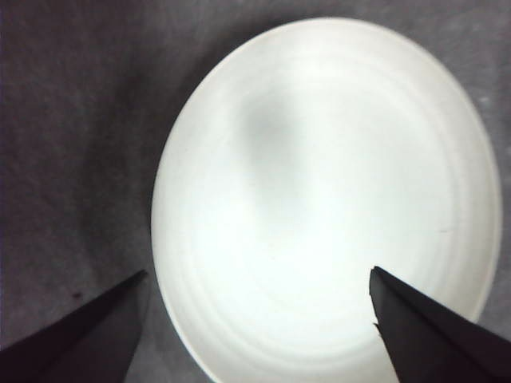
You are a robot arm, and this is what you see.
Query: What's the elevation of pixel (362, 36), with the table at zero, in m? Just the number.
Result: 0.02
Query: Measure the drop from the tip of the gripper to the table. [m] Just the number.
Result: 0.07
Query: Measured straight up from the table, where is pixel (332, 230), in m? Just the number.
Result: 0.00
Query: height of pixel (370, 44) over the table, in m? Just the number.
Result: 0.02
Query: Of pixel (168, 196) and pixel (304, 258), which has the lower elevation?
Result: pixel (304, 258)
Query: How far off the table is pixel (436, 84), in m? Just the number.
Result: 0.02
